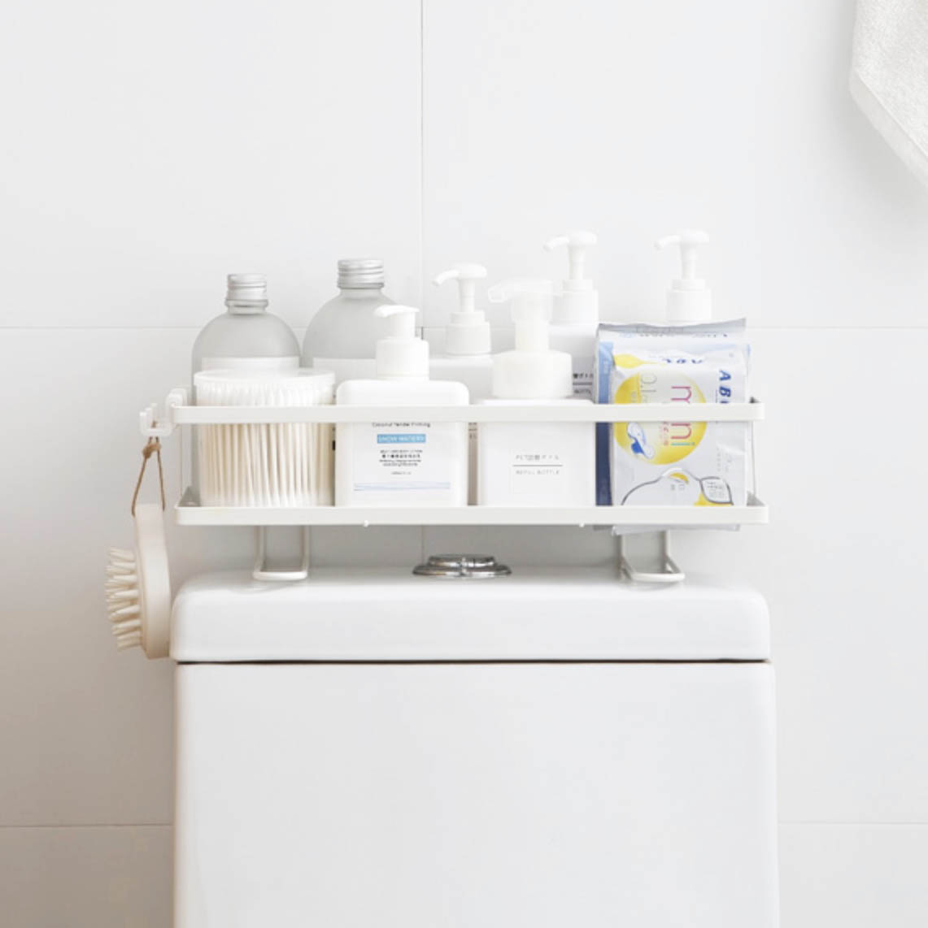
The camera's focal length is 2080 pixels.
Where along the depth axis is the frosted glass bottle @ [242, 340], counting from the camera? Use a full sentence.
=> Along the camera's viewing axis, the frosted glass bottle @ [242, 340] is 135cm out.
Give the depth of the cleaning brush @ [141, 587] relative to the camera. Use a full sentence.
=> The cleaning brush @ [141, 587] lies at roughly 134cm from the camera.
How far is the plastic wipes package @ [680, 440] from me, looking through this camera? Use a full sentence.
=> The depth of the plastic wipes package @ [680, 440] is 129cm.
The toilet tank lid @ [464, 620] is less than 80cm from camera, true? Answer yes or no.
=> no
